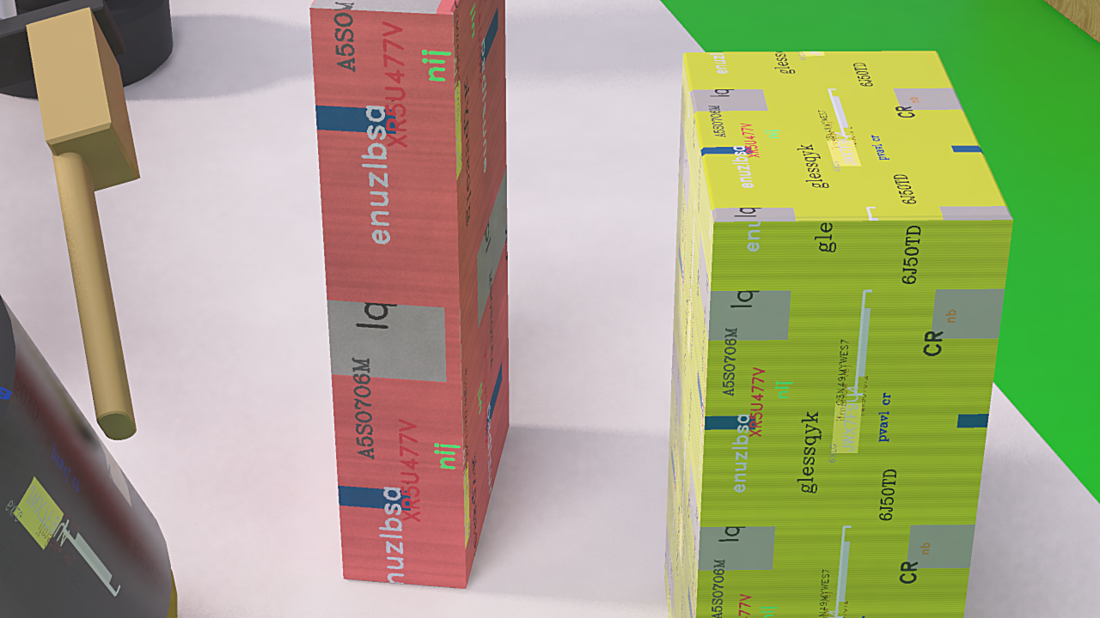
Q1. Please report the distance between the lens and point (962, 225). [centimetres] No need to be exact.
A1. Maybe 47 cm.

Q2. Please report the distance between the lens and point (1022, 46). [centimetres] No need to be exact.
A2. Maybe 268 cm.

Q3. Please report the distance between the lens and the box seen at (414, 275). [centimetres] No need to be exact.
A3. Maybe 58 cm.

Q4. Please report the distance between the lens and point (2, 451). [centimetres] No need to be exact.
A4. Maybe 44 cm.

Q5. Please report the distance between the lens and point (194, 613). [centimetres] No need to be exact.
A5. Maybe 62 cm.

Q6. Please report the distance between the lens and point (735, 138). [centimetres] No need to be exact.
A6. Maybe 50 cm.

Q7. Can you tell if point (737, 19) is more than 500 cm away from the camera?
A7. No

